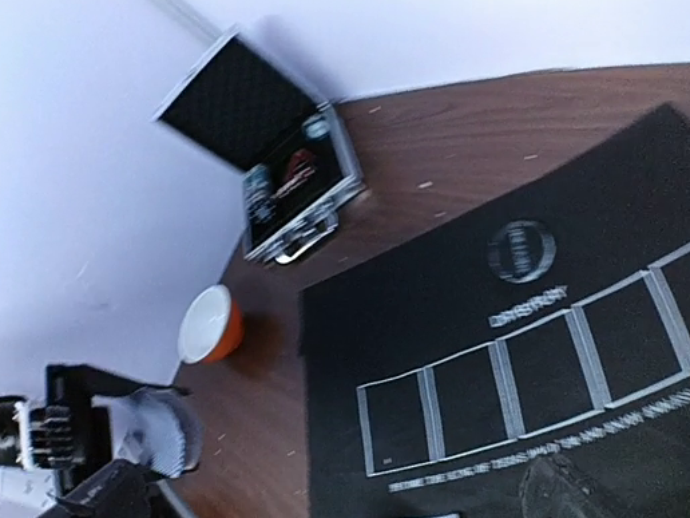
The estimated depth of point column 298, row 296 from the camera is 61 cm.
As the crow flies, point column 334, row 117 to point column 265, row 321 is 34 cm.
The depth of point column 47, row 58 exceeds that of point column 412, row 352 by 12 cm.
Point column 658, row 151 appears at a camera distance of 34 cm.
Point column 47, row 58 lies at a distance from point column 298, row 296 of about 55 cm.
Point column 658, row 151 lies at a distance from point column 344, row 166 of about 41 cm.
